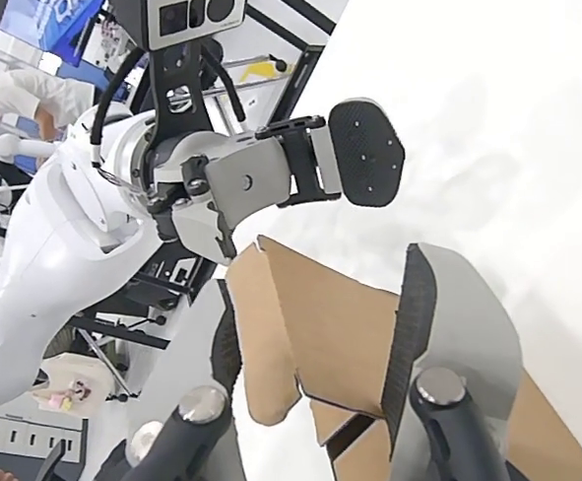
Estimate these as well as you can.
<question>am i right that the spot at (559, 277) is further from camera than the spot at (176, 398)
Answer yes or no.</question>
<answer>yes</answer>
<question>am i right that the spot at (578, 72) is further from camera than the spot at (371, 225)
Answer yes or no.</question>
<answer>no</answer>
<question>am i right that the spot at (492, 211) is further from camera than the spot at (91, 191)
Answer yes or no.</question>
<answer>no</answer>
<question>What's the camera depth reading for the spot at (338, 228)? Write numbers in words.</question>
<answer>forty-four centimetres</answer>
